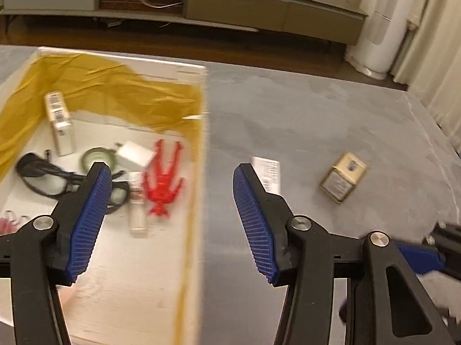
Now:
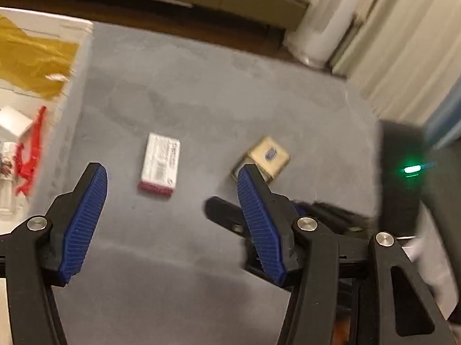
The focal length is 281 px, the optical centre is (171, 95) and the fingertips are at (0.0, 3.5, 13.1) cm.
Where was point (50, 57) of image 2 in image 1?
[166, 97]
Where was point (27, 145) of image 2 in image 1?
[152, 174]
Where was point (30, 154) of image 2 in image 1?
[156, 181]
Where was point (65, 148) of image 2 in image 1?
[207, 179]
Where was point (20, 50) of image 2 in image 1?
[139, 92]
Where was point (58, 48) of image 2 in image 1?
[174, 89]
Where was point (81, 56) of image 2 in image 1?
[205, 98]
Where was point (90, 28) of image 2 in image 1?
[205, 72]
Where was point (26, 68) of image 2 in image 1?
[142, 107]
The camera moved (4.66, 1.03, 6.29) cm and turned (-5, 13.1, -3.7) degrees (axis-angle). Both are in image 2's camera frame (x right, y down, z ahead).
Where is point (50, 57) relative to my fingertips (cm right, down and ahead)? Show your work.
In image 1: (166, 97)
Lens distortion: too large to triangulate
Estimated depth ≈ 29.0 cm
Right of the camera ≈ -13.4 cm
Down from the camera ≈ -4.2 cm
From the fingertips = (right, down, depth) − fingertips = (-13.4, -4.2, 29.0) − (0.0, 3.5, 13.1) = (-13.4, -7.7, 15.9) cm
Is that point where the fingertips would close? no
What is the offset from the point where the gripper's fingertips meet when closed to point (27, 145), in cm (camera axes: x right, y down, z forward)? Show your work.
In image 1: (152, 174)
Lens distortion: too large to triangulate
Estimated depth ≈ 26.7 cm
Right of the camera ≈ -15.3 cm
Down from the camera ≈ 5.3 cm
From the fingertips = (right, down, depth) − fingertips = (-15.3, 5.3, 26.7) − (0.0, 3.5, 13.1) = (-15.3, 1.8, 13.6) cm
Is that point where the fingertips would close? no
